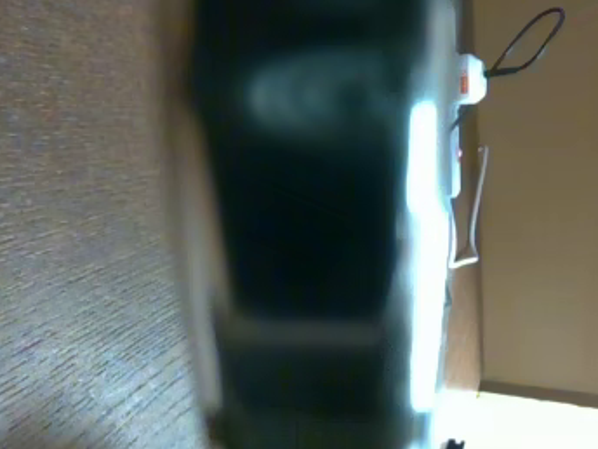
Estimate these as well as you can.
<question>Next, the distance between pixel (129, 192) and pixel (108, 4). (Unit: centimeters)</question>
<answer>6.3</answer>
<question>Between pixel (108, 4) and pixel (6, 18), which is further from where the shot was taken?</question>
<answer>pixel (108, 4)</answer>
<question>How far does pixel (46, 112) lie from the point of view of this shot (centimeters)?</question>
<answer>17.5</answer>
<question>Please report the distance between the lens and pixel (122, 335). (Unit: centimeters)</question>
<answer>19.8</answer>
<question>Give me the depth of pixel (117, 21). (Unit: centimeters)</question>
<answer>20.3</answer>
